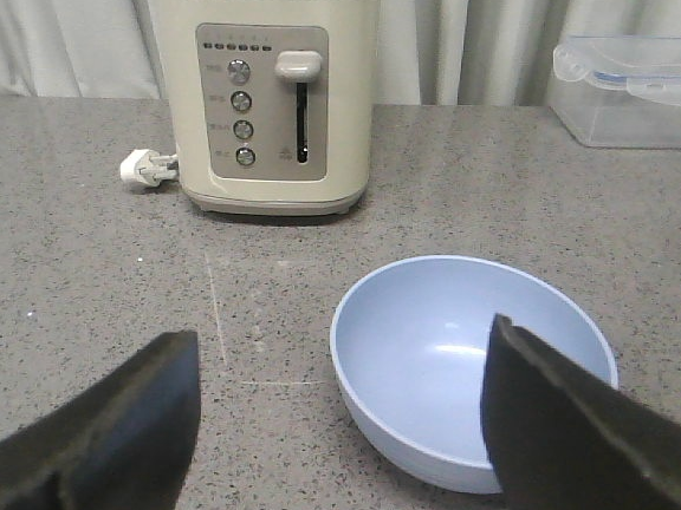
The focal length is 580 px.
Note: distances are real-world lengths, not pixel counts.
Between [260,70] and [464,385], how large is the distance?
0.230 m

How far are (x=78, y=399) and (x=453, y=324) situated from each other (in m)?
0.283

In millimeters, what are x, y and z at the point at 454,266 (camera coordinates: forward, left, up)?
(334, -66, -6)

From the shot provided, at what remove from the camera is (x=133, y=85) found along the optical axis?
638mm

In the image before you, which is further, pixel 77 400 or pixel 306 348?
pixel 306 348

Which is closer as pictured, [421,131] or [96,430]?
[96,430]

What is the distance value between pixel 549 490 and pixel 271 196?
1.176 ft

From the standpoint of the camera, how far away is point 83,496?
0.229 feet

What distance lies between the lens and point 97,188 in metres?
0.490

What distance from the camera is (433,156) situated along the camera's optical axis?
552 millimetres

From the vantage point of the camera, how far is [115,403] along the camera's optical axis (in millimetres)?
80

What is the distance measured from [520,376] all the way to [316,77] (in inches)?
12.21

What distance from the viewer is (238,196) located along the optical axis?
1.405 ft

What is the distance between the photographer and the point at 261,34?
14.02 inches

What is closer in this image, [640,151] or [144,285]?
[144,285]

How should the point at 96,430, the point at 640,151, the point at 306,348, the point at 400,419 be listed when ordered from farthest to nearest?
1. the point at 640,151
2. the point at 306,348
3. the point at 400,419
4. the point at 96,430

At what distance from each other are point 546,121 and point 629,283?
10.75 inches

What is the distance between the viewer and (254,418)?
1.018 ft

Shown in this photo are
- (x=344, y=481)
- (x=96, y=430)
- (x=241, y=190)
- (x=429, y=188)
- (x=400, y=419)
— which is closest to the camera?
(x=96, y=430)

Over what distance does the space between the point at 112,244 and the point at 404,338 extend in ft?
0.753

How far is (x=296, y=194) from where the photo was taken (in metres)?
0.427

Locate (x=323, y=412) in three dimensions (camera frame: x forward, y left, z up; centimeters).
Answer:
(31.5, 0.9, -8.4)

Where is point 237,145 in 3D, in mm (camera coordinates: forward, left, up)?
(404, 73, 77)
